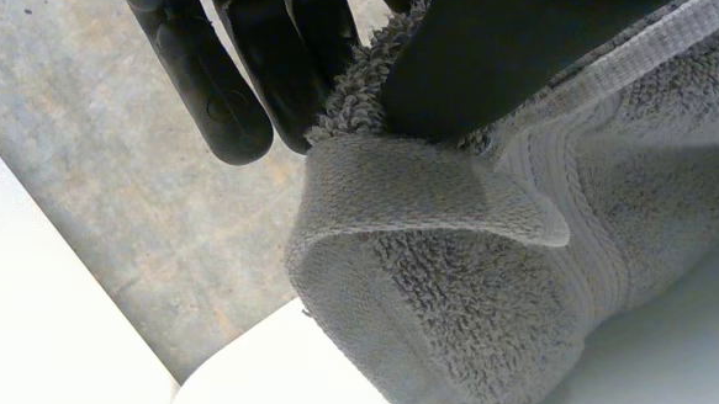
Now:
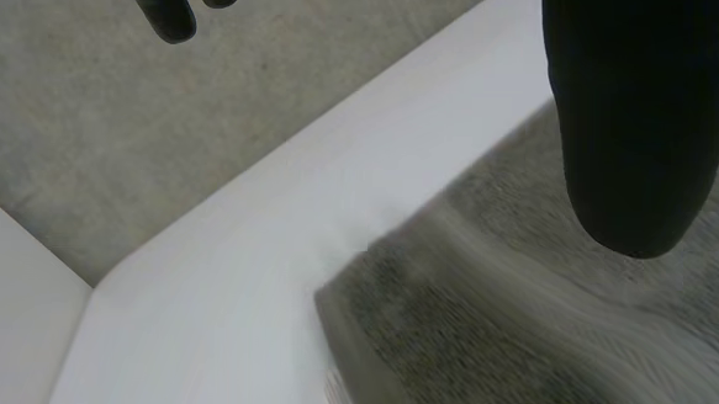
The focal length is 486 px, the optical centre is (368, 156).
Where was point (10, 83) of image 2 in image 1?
[130, 171]
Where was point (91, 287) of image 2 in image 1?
[179, 384]
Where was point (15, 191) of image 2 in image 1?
[121, 276]
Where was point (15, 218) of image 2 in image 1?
[117, 304]
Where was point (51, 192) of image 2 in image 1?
[152, 279]
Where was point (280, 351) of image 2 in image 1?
out of view
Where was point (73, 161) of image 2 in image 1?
[176, 249]
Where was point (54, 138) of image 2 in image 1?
[162, 225]
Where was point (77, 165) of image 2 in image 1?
[179, 253]
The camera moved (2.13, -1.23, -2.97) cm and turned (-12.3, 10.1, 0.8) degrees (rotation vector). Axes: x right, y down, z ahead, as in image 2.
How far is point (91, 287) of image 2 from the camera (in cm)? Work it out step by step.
In image 1: (179, 384)
Lens distortion: small
With the camera's turn undone = (179, 384) rotated by (12.3, -10.1, -0.8) degrees = (94, 283)
Disparity in y = 283 - 287 = -4 px, too small to triangulate
Depth ≈ 64.6 cm
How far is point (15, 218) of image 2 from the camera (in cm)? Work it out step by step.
In image 1: (117, 304)
Lens distortion: small
With the camera's turn undone = (117, 304) rotated by (12.3, -10.1, -0.8) degrees = (13, 210)
Disparity in y = 210 - 218 = -8 px, too small to triangulate
Depth ≈ 59.5 cm
